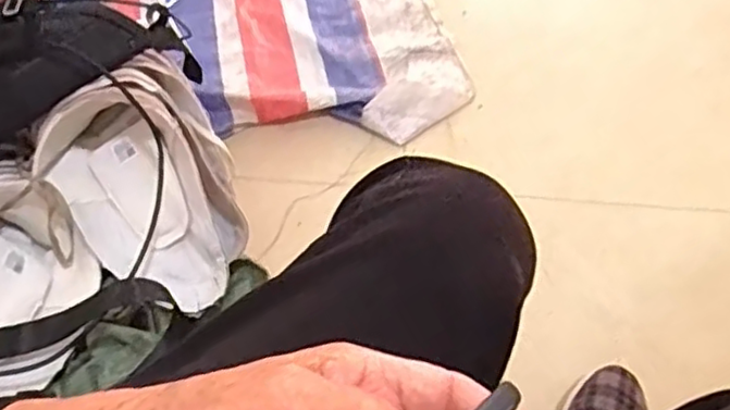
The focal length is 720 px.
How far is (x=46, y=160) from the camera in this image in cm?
77.8

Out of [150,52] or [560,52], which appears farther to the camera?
[560,52]

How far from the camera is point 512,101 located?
103.2cm

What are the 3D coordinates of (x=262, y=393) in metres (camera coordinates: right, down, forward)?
(-0.033, 0.060, 0.230)

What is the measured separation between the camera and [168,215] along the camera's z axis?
80.9cm

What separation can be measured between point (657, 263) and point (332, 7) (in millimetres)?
621

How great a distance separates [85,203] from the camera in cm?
80.3

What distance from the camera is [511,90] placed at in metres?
1.040

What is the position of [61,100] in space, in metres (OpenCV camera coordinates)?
(-0.321, -0.111, 0.745)

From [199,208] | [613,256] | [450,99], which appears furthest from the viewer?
[450,99]

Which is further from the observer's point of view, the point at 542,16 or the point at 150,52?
the point at 542,16

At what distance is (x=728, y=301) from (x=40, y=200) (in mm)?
783

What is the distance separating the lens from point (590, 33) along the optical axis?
43.25 inches

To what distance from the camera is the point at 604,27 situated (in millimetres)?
1105

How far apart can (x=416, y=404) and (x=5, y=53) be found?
62.9 cm

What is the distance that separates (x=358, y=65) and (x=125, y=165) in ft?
1.331

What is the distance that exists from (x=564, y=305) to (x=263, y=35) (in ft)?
1.954

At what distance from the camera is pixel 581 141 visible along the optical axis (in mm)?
1000

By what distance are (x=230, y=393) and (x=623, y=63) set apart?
96.4 cm

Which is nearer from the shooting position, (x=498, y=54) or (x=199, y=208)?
(x=199, y=208)

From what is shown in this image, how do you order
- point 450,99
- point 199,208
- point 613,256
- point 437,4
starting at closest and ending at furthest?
point 199,208
point 613,256
point 450,99
point 437,4

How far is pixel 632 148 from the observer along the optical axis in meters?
0.997

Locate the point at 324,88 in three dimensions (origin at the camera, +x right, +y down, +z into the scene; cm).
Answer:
(-5.8, -16.6, 102.6)
